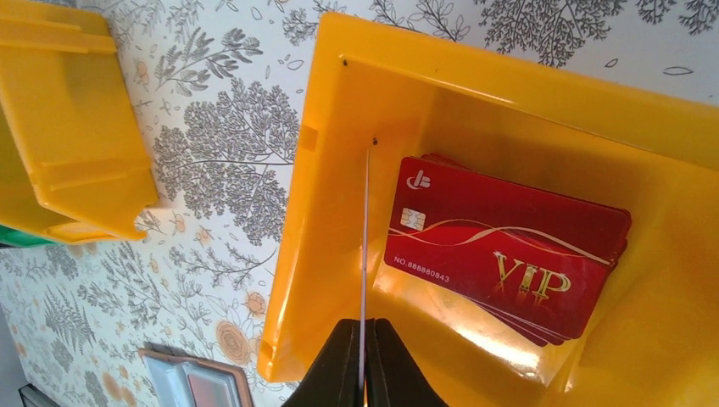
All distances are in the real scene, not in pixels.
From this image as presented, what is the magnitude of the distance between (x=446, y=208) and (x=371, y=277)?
0.212ft

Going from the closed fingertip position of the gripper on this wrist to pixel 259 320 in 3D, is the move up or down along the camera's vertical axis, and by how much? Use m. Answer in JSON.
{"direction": "down", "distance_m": 0.051}

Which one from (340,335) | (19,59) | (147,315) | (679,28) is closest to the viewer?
(340,335)

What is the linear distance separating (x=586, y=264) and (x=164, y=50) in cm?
28.0

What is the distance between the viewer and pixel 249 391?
300 millimetres

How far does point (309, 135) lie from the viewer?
10.9cm

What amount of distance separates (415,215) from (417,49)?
85mm

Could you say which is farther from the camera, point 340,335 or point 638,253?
point 638,253

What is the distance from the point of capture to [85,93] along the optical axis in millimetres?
254

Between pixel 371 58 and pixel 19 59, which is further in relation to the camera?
pixel 19 59

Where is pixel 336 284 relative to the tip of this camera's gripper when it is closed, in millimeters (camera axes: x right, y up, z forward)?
(-13, 1, 61)

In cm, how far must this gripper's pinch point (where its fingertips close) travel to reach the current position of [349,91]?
6.9

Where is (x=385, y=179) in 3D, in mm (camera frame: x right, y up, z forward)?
(10, 12, 154)

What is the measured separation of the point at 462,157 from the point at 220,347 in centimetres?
26.1

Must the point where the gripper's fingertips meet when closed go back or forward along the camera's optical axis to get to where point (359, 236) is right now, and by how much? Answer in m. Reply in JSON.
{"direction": "forward", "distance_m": 0.060}

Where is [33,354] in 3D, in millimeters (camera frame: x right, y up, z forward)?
(-545, -245, 601)

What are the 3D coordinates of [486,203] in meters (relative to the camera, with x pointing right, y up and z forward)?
(0.050, 0.001, 0.145)

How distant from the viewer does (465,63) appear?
8.3 cm

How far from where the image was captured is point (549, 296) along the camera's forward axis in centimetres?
14.2

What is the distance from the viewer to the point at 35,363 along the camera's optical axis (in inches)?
23.88

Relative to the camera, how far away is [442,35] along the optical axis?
0.157 meters

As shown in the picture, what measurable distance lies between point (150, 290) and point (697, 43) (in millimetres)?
407

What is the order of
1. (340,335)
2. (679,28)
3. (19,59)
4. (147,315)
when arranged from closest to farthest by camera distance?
(340,335) < (679,28) < (19,59) < (147,315)

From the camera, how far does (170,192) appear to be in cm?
28.8

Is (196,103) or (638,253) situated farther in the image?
(196,103)

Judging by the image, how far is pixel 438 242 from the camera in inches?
6.27

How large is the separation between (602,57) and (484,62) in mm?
81
